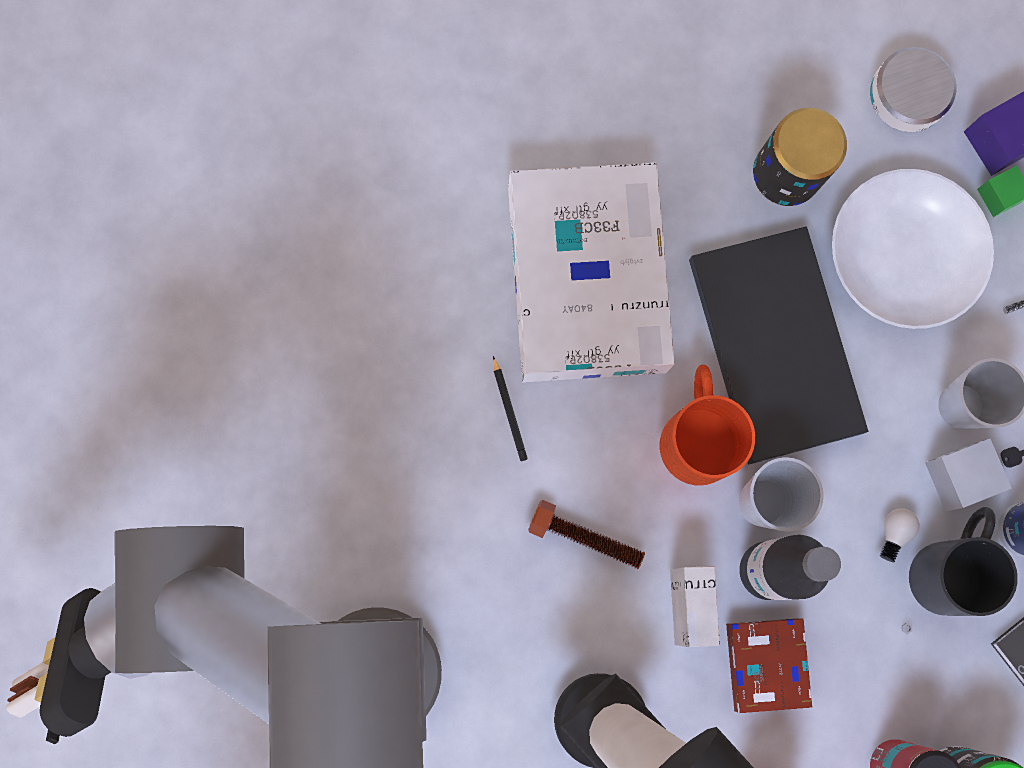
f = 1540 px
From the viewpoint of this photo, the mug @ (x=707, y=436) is 1.6 meters away.
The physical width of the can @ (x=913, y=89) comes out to 0.1 meters.
